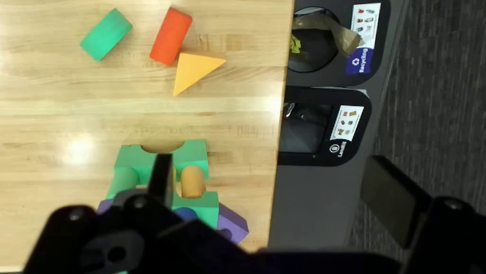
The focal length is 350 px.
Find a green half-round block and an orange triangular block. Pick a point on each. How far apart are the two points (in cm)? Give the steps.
Green half-round block: at (112, 28), depth ≈ 49.6 cm
Orange triangular block: at (197, 64), depth ≈ 51.9 cm
Offset across the image ≈ 12.9 cm
Depth offset = 51.9 - 49.6 = 2.3 cm
Distance = √(offset across the image² + depth offset²) = √(12.9² + 2.3²) = 13.1 cm
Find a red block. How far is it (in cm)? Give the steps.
Pixel: (178, 21)
Edge pixels: (160, 61), (181, 12)
Size in the image = √((181 - 160)² + (61 - 12)²) = 53 px
True size ≈ 7.6 cm
Distance from the camera = focal length · true size / size in the image = 350 · 7.6 / 53 = 50.2 cm
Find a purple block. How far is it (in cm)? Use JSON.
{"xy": [230, 221], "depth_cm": 65.3}
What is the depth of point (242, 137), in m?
0.62
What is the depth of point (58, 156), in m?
0.62
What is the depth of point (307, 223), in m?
1.92
